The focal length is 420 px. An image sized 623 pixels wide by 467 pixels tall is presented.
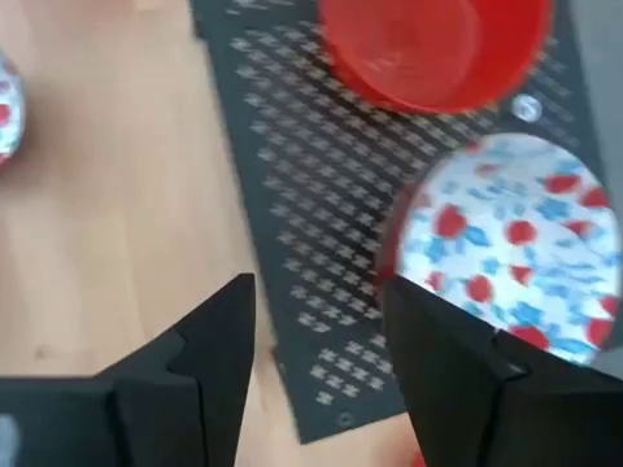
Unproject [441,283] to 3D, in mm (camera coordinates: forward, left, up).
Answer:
(233, -70, -27)

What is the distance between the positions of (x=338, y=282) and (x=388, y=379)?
7.1 centimetres

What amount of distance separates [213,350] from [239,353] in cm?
1.8

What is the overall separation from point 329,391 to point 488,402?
20.4 cm

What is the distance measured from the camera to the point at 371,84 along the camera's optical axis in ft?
0.75

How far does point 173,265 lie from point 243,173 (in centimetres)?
17.5

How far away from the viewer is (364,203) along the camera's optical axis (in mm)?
255

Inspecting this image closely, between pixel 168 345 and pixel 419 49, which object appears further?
pixel 419 49

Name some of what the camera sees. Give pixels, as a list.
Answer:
- white floral mini bowl [519, 253]

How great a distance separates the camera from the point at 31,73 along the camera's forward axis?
348mm

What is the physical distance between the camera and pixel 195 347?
0.07 m

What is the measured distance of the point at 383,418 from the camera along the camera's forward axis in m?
0.27

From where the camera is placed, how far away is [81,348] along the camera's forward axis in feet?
1.18

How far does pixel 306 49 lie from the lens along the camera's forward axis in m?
0.24

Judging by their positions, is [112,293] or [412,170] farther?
[112,293]

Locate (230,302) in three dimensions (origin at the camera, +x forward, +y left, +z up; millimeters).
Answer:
(85, 17, -14)

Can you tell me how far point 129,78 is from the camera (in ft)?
1.20

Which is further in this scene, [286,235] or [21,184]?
[21,184]
